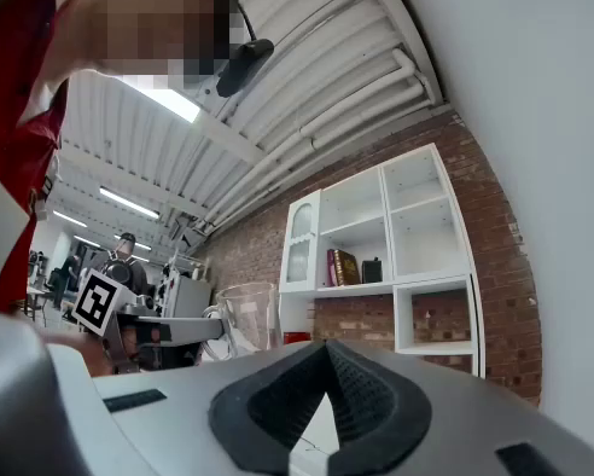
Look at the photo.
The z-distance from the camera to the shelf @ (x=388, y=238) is 0.73 metres.
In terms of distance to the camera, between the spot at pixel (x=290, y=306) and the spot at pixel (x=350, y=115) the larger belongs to the spot at pixel (x=350, y=115).
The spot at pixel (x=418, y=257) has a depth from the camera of 0.80 metres.
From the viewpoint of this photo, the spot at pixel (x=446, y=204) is 0.62 metres away.
